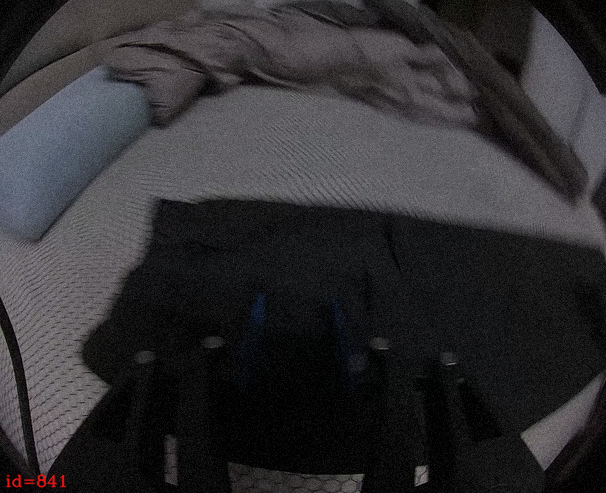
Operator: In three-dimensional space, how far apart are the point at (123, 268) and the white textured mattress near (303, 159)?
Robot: 25.4 cm.
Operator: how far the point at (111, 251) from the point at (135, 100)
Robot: 32.1 cm.
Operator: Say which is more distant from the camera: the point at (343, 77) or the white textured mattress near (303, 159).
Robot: The point at (343, 77).
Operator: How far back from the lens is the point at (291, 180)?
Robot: 26.8 cm.
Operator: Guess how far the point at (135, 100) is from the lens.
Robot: 29.7 cm.
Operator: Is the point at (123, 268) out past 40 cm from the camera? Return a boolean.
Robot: False
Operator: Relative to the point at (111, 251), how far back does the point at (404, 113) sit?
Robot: 27.8 cm.
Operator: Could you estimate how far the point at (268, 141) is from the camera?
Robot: 33.3 cm.
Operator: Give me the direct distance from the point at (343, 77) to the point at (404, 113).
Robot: 17.1 cm.
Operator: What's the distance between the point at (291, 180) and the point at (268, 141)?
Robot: 11.1 cm.
